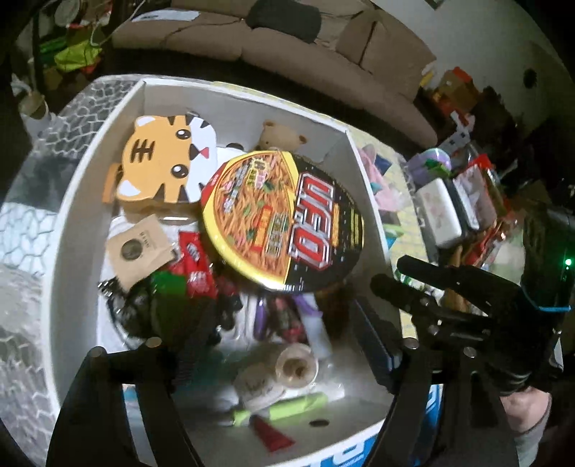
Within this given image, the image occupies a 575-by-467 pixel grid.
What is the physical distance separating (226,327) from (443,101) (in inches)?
87.33

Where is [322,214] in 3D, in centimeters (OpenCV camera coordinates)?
(4.1, -2.4, 22.5)

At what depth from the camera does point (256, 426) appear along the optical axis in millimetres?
157

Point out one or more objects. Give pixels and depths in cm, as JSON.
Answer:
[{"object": "white box", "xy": [367, 187], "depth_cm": 26.3}, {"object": "round instant noodle bowl", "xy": [283, 219], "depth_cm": 20.7}, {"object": "tiger-shaped card", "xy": [161, 165], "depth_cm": 20.2}, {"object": "teddy bear", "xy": [280, 135], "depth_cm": 25.8}]

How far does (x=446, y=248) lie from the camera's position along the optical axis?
0.456m

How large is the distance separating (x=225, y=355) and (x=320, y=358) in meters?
0.098

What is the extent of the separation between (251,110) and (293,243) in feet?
0.631

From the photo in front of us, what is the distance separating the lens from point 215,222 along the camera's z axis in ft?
0.599

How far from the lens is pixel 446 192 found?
1.447 feet

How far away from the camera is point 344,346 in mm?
244

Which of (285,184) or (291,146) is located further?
(291,146)

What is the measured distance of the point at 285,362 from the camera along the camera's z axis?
19.0cm

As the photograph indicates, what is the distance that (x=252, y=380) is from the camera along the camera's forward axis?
17.7 cm

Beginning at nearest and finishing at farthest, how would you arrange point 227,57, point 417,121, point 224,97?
point 224,97
point 227,57
point 417,121

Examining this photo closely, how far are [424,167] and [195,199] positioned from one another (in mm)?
625

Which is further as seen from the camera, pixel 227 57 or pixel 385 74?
pixel 385 74

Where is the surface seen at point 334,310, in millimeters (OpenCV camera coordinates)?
(62, 86, 249)

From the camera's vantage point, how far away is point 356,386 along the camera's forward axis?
22.7 centimetres
